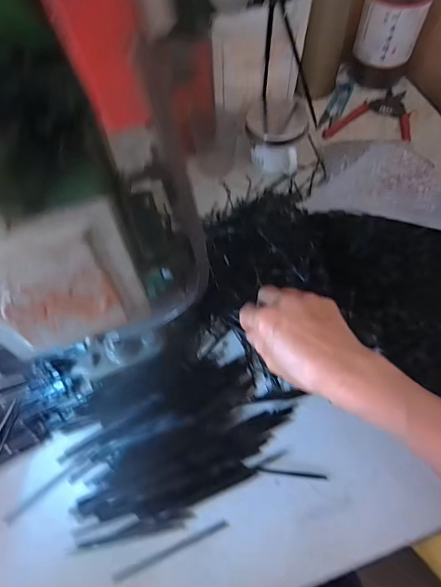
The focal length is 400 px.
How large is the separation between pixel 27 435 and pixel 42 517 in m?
0.072

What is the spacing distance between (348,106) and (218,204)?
255 mm

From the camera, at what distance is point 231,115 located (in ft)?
1.737

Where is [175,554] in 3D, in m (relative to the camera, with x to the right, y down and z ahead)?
(-0.037, 0.217, 0.334)

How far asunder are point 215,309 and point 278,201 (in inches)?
6.43

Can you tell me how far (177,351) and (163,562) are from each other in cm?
17.9

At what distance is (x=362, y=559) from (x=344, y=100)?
557mm

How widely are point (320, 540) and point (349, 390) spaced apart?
144 mm

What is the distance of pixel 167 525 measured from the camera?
0.341 metres

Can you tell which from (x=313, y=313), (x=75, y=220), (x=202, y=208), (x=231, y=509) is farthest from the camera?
(x=202, y=208)

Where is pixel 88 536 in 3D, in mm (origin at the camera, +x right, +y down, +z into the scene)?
(-112, 206, 340)

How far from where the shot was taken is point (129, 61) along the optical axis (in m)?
0.122

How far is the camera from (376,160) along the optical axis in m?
0.435

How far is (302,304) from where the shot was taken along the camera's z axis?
318 millimetres

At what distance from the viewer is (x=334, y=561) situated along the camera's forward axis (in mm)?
324

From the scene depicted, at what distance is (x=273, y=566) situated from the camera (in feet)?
1.067

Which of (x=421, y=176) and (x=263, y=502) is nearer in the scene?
(x=263, y=502)

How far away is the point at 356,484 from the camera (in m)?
0.350

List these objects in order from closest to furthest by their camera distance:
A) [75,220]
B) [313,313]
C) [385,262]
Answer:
[75,220]
[313,313]
[385,262]

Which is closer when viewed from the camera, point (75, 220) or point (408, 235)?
point (75, 220)

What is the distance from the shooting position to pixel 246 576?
1.061 feet

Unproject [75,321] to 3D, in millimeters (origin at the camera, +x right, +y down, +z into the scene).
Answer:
(-85, 16, 236)

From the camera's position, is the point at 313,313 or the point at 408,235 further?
the point at 408,235
